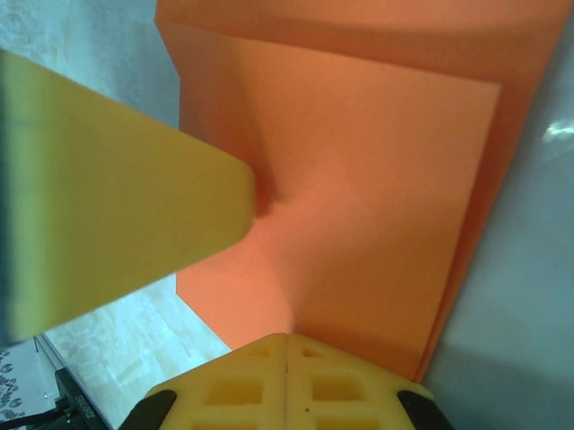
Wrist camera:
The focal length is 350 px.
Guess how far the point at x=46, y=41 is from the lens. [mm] Roughly 197mm.
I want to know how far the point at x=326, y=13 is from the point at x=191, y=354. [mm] Roughly 128mm.
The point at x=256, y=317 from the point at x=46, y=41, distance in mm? Roughly 205mm.
